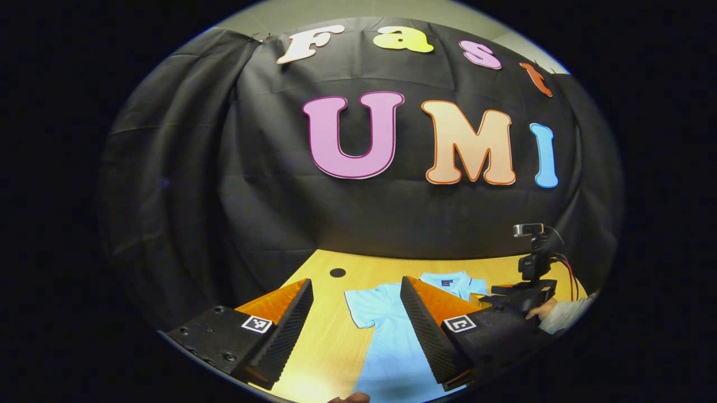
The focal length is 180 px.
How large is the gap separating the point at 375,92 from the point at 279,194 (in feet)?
1.668

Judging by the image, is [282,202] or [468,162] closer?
[468,162]

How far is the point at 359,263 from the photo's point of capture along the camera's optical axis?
59.2cm

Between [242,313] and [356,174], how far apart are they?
50.0 centimetres

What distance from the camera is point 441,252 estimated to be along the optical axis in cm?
56.9

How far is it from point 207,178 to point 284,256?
484mm

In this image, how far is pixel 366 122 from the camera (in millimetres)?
474

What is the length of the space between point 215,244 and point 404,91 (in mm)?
944

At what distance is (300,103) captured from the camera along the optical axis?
482mm

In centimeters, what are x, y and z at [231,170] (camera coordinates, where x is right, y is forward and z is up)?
(-51.6, 58.2, 16.0)

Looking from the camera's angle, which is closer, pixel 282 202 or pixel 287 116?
pixel 287 116

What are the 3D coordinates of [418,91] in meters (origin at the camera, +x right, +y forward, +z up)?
(0.182, 0.414, 0.390)

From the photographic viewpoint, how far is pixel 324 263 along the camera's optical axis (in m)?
0.590

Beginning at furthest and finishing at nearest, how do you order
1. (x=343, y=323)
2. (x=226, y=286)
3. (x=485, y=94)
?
(x=226, y=286)
(x=485, y=94)
(x=343, y=323)

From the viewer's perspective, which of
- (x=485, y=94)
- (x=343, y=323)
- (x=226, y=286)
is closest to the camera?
(x=343, y=323)

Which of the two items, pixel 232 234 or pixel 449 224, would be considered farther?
pixel 232 234

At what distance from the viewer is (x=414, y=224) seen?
1.824 feet

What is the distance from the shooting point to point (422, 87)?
40.6cm

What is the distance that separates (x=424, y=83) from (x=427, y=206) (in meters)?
0.450

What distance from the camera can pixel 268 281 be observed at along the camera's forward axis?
2.225 ft

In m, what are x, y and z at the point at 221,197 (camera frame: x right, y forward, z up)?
(-0.565, 0.584, 0.037)

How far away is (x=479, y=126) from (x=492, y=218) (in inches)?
13.54

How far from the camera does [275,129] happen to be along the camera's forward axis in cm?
52.5
